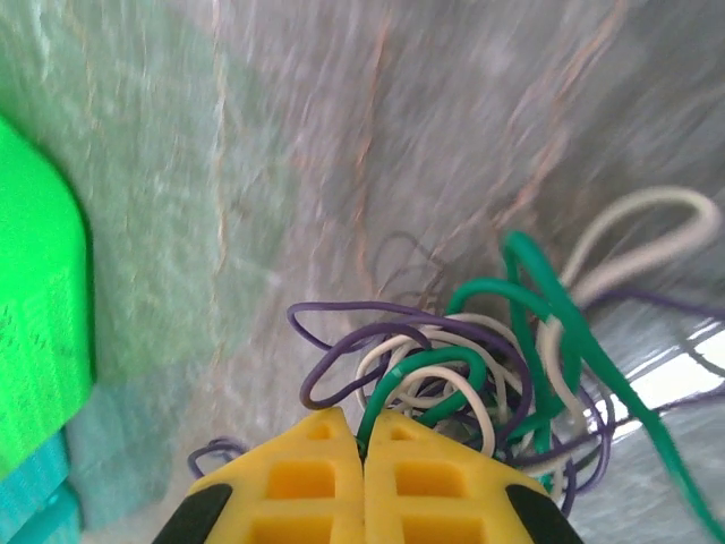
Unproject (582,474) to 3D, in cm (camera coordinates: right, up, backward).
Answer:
(5.1, -4.9, -10.5)

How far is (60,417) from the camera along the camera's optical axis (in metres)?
0.26

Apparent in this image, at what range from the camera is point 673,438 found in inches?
3.54

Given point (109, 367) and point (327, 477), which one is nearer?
point (327, 477)

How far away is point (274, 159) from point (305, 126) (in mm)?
15

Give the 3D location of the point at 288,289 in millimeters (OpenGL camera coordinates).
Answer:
(-25, -7, -139)

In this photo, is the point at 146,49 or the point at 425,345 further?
the point at 146,49

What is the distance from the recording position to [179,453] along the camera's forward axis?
0.26 m

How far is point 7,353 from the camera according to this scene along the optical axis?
0.608 ft

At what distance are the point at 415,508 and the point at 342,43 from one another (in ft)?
0.29

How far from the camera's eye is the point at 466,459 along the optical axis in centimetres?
7.0

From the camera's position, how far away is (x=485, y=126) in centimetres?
8.5

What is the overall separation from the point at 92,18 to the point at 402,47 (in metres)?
0.11

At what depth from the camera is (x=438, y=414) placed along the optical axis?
0.09 metres

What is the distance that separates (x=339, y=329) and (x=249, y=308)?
0.130 ft

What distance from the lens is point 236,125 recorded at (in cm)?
12.1
